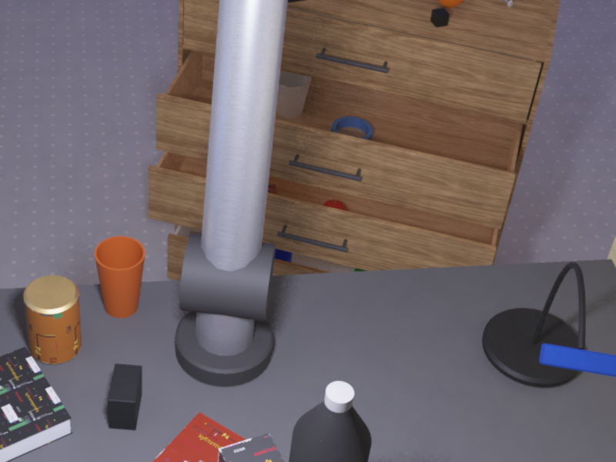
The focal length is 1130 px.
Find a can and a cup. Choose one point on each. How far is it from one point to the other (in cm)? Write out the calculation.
Can: pixel (52, 319), depth ~ 152.2 cm
Cup: pixel (120, 281), depth ~ 160.2 cm
Offset in the image plane ~ 9.1 cm
Depth offset = 160.2 - 152.2 = 8.0 cm
Straight-line distance = sqrt(offset in the image plane**2 + depth offset**2) = sqrt(9.1**2 + 8.0**2) = 12.1 cm
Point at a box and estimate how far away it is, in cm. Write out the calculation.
Pixel: (125, 396)
Opposite edges: (119, 428), (130, 365)
Size in the image = sqrt((130 - 119)**2 + (428 - 365)**2) = 64 px
True size ~ 8.5 cm
Distance = focal length * true size / size in the image = 1130 * 8.5 / 64 = 150.1 cm
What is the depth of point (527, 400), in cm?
161.9
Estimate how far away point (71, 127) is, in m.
3.345
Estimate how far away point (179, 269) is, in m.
2.866
